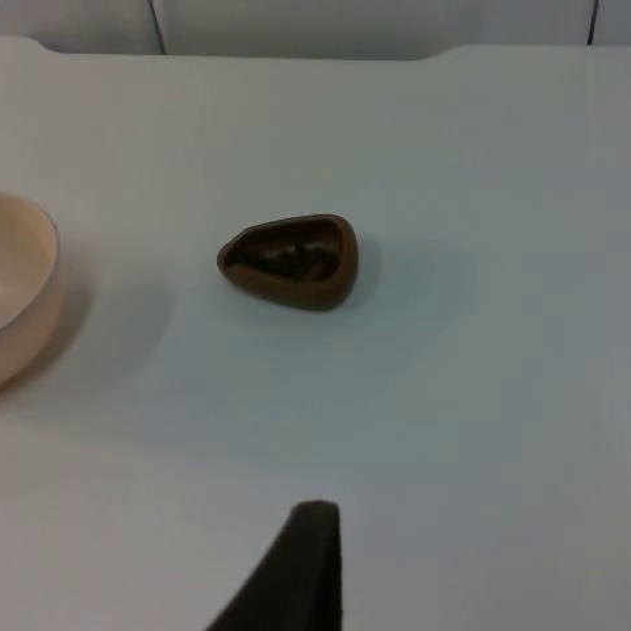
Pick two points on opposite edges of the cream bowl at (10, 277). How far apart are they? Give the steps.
Actual size ≈ 11.9 cm
Opposite edges: (10, 195), (10, 379)
Size in pixels = 379 − 195 = 184 px
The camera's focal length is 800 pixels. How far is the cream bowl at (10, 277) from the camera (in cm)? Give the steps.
Depth = focal length × actual size ÷ size in pixels = 800 × 11.9 ÷ 184 = 51.7 cm
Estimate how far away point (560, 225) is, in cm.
57.2
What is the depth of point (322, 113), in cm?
67.5
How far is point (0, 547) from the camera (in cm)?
43.0
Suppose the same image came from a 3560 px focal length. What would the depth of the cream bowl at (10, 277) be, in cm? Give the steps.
Depth = focal length × actual size ÷ size in pixels = 3560 × 11.9 ÷ 184 = 230.2 cm
